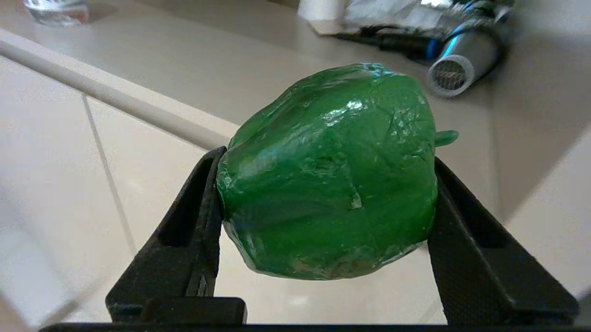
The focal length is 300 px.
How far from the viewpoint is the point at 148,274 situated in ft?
0.221

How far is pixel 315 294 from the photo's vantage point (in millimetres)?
428

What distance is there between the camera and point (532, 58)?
1.259ft

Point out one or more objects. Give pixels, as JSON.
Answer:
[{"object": "hair dryer", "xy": [461, 59]}, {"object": "pepper", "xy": [328, 175]}]

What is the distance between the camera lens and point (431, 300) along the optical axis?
31.6 cm

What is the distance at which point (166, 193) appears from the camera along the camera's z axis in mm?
430

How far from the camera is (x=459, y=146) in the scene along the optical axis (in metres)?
0.318

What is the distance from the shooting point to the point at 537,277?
0.068 metres
